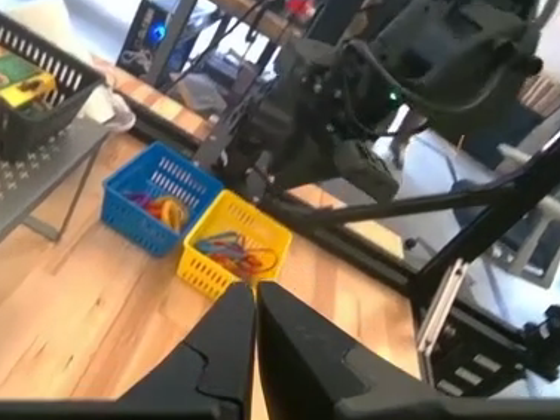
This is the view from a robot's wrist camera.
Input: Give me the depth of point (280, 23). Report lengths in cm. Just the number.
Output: 190
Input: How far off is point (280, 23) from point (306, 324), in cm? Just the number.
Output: 196
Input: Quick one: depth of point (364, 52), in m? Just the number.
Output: 0.41
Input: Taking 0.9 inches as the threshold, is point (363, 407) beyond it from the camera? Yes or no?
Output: yes
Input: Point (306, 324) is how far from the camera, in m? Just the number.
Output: 0.08
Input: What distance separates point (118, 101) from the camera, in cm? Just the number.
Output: 67
